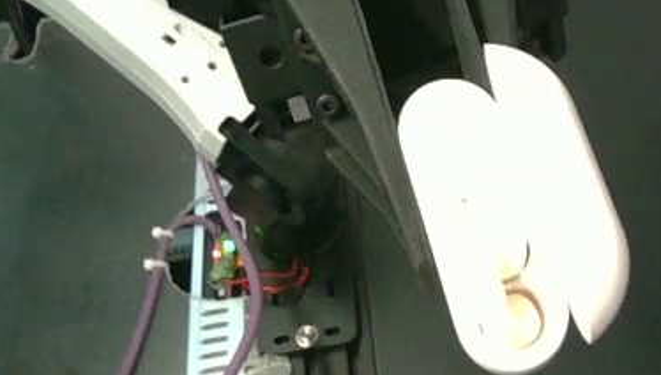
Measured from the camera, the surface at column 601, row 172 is 600 millimeters away.
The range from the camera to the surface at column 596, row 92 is 649 millimeters.
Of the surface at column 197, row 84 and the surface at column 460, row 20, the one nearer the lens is the surface at column 460, row 20.
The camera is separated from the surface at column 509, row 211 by 157 millimeters.
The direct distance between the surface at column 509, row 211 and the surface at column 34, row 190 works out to 589 millimeters.
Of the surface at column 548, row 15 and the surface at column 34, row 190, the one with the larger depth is the surface at column 34, row 190.
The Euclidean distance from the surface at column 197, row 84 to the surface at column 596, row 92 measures 356 millimeters.
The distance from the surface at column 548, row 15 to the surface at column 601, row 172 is 408 millimeters.
